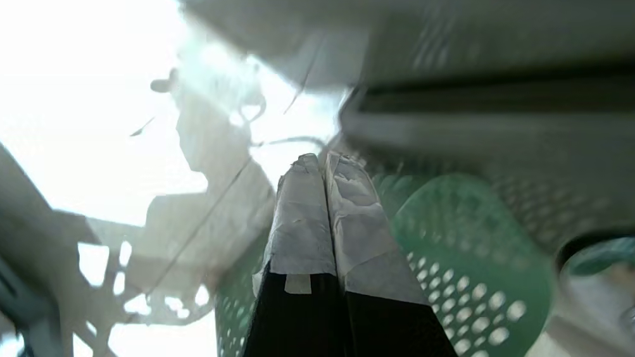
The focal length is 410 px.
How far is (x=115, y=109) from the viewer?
1.887 ft

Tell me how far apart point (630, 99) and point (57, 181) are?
641mm

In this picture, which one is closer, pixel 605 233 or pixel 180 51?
pixel 605 233

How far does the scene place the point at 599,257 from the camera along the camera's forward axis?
1.379 ft

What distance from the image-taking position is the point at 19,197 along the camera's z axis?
54.4 cm

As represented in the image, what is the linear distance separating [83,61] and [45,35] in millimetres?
57

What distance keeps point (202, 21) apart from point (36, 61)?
0.763 feet

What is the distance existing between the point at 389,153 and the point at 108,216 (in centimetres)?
42.6

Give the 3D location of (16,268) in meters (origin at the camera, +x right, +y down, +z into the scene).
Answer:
(-0.430, 0.129, 0.555)

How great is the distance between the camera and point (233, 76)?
0.630m

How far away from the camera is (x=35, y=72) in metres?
0.532

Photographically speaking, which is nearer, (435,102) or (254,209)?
(435,102)

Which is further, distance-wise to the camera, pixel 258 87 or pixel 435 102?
pixel 258 87

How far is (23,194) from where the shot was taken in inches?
21.50

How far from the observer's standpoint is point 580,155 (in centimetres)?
33.9

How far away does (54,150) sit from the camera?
21.76 inches

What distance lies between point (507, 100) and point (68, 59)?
1.798ft

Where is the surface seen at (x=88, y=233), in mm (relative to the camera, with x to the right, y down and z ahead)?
(-339, 82, 584)

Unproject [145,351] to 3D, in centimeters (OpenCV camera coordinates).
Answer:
(-27.6, 27.9, 64.1)

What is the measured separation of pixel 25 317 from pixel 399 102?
0.484 metres

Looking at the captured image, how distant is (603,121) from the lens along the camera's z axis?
11.91 inches
